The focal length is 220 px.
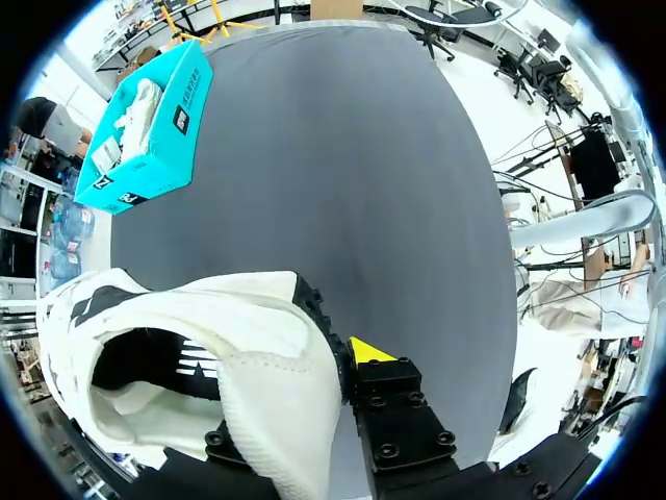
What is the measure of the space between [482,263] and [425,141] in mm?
287

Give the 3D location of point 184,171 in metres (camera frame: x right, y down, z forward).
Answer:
(-0.291, -0.166, 0.343)

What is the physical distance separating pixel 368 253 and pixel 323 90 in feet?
1.282

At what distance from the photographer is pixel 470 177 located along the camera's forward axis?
0.397m

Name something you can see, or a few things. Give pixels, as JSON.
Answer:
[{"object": "white shoe", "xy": [209, 333]}]

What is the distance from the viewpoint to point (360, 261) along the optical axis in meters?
0.372

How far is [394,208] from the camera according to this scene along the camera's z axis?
15.05 inches

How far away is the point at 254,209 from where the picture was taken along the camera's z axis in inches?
14.68

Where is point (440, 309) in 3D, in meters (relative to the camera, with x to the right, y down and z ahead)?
(0.206, 0.103, 0.370)

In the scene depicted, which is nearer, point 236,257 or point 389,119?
point 236,257

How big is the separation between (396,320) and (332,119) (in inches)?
16.36

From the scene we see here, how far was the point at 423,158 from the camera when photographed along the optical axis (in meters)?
0.395

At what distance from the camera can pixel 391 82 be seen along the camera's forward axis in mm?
418

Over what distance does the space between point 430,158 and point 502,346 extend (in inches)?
18.10

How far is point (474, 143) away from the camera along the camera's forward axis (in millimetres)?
408

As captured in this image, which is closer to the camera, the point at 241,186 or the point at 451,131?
the point at 241,186

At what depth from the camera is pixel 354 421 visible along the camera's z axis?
34.3cm

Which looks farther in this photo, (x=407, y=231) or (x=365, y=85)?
(x=365, y=85)
